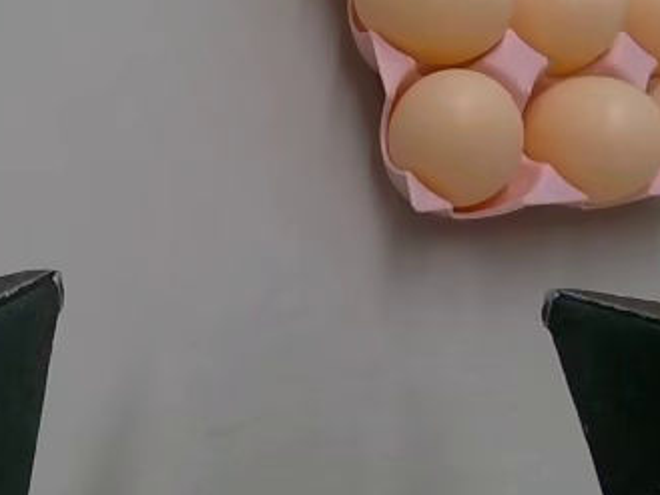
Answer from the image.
Query: Checking: how far is the spot at pixel [141, 453] from my camera right now? I need it in cm. A rough figure will do.
Result: 18
Query: Checking: how far is the spot at pixel [628, 79] from my camera right now? I need it in cm. A rough figure will do.
Result: 27
Query: Checking: how far is the spot at pixel [606, 441] from my camera right now? I need it in cm. A rough figure will do.
Result: 9
Query: Checking: how far is the spot at pixel [568, 175] from my camera right now? I need it in cm. A rough figure will do.
Result: 24
Query: Checking: how far is the spot at pixel [19, 347] from my camera right now? I need it in cm. A rough figure will do.
Result: 8
Query: Checking: how far is the spot at pixel [604, 317] from my camera right now? I need it in cm. A rough figure will do.
Result: 9
Query: Would you say the spot at pixel [608, 339] sits under 22cm away from the camera?
Result: yes
